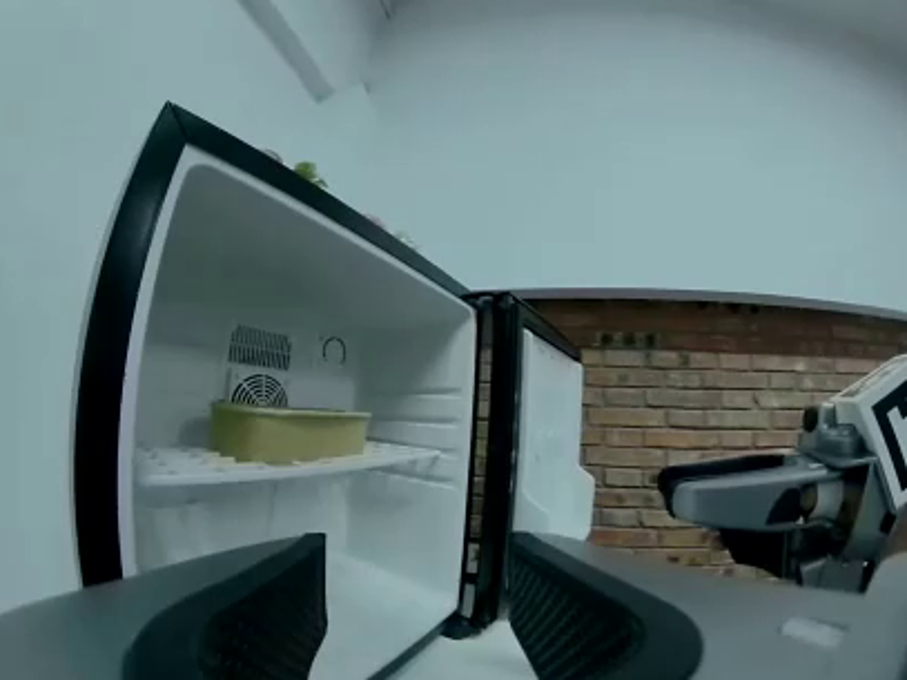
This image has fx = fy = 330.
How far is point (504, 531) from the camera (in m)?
0.41
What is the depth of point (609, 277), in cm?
80.0
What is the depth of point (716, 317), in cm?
81.4
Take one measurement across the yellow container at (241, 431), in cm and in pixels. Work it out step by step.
Actual size ≈ 15.3 cm
Edge pixels: (213, 430), (364, 441)
Apparent size = √((364 - 213)² + (441 - 430)²) = 151 px
